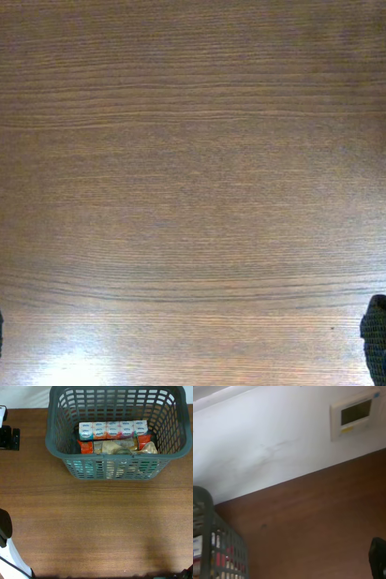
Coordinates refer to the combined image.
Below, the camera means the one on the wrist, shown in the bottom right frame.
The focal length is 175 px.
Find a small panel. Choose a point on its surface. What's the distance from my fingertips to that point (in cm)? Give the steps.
Where the fingertips would meet: pixel (281, 545), depth: about 9.5 cm
Small panel: pixel (353, 411), depth: about 44.8 cm
Ahead = object depth - fingertip depth = 44.8 - 9.5 = 35.3 cm
Right of the fingertips: about 18.6 cm
Down from the fingertips: about -21.6 cm
Straight-line distance = sqrt(ahead^2 + right^2 + down^2) = sqrt(35.3^2 + 18.6^2 + (-21.6)^2) = 45.4 cm
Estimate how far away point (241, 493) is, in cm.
66.6
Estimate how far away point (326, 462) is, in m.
0.620
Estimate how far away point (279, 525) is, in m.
0.578
